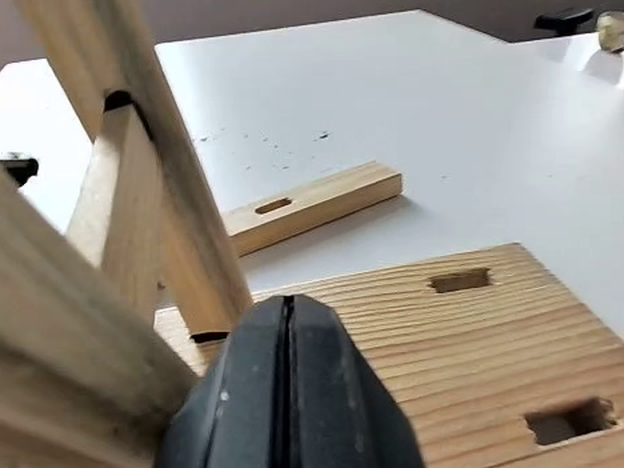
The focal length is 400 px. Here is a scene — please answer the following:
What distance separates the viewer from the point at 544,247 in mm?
282

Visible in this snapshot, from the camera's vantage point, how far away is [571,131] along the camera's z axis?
0.422 m

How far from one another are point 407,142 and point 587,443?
31.8 centimetres

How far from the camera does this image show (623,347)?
0.616 ft

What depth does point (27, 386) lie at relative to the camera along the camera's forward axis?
56 millimetres

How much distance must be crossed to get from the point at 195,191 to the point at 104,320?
0.310 feet

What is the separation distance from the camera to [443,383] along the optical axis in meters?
0.176

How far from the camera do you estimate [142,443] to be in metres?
0.070

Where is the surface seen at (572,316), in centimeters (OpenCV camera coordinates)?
(13.1, 4.2, 20.3)

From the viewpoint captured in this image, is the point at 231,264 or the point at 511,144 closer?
the point at 231,264

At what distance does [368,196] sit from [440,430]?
0.199 metres

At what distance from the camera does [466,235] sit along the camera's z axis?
0.296 m

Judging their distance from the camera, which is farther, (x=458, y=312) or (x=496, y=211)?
(x=496, y=211)

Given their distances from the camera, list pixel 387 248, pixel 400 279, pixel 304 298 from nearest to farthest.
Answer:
pixel 304 298 → pixel 400 279 → pixel 387 248

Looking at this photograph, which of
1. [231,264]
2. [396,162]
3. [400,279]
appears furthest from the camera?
[396,162]

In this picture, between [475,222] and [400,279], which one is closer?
[400,279]

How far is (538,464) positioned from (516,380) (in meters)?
0.037

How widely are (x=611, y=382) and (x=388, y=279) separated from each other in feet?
0.364

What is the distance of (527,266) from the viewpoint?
0.234 metres

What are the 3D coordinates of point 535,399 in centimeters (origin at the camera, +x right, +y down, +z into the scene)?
(9.5, 7.0, 16.8)

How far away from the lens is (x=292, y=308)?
0.278 feet

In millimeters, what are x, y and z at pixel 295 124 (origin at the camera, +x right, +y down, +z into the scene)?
(-19, -119, 464)

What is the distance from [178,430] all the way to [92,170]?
7.9 centimetres
